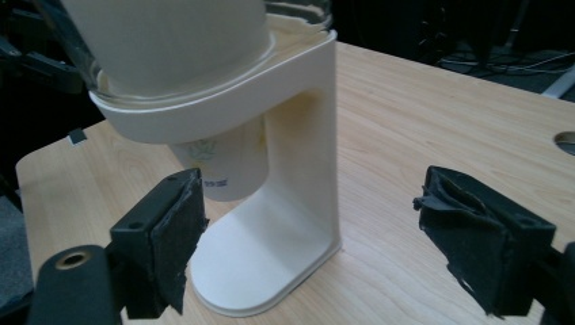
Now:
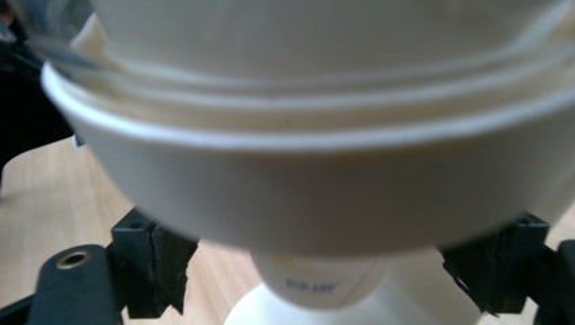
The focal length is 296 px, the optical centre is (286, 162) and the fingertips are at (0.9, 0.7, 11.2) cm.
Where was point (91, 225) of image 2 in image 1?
[96, 199]
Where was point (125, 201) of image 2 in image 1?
[121, 180]
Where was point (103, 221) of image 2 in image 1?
[105, 196]
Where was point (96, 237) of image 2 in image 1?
[102, 209]
